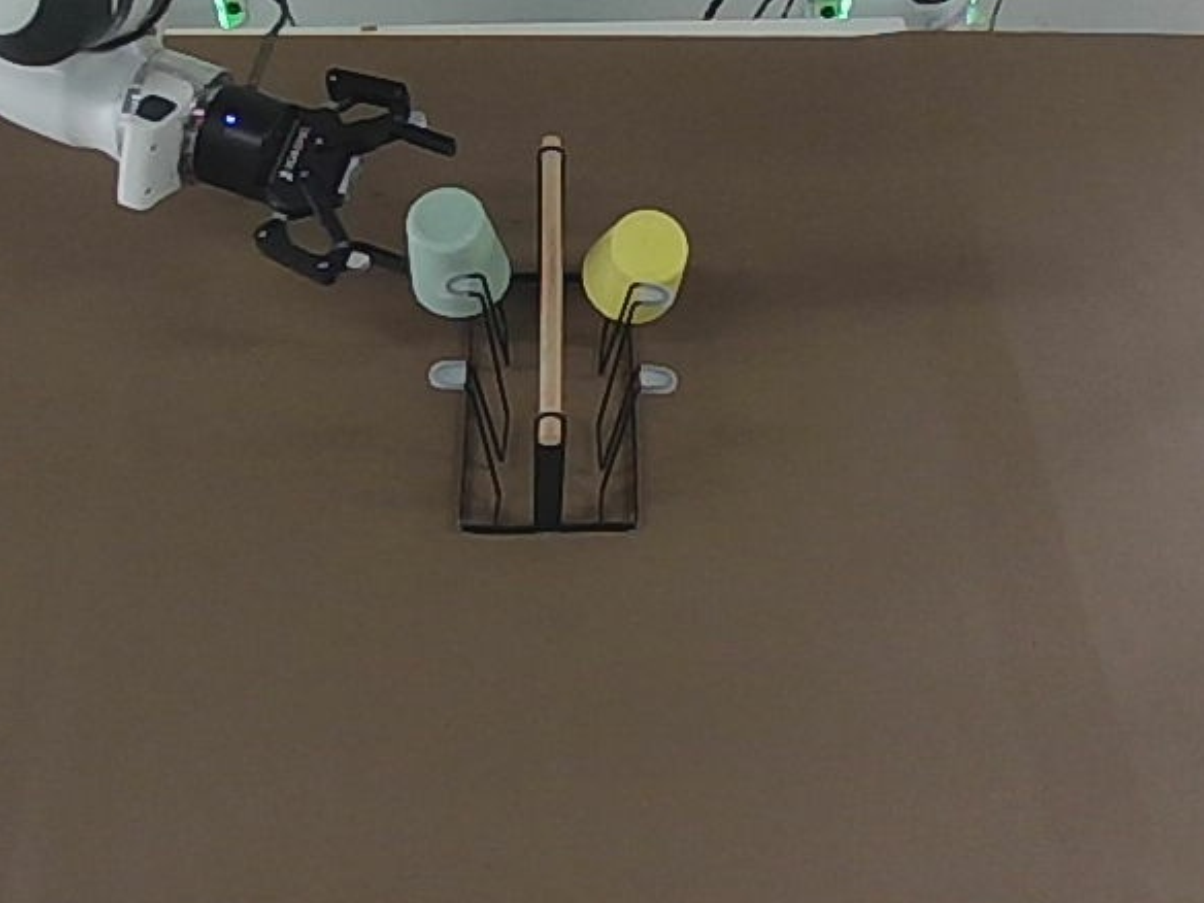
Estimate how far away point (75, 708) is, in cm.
86.2
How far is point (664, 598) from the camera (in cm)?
91.7
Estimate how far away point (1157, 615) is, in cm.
91.3
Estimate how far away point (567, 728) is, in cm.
86.1
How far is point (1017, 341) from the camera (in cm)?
104.5
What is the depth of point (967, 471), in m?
0.979
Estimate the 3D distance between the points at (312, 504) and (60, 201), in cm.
38.2
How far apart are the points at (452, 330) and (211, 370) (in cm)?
19.6
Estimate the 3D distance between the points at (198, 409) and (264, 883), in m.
0.355
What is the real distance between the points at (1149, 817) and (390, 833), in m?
0.497
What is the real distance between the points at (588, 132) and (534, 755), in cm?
56.2
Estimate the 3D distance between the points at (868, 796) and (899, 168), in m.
0.559
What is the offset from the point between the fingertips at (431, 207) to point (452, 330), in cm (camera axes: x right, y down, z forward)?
0.4, 9.3, 15.5
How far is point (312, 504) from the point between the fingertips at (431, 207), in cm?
24.9
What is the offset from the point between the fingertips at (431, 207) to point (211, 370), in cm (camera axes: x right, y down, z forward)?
-18.9, 12.4, 12.9
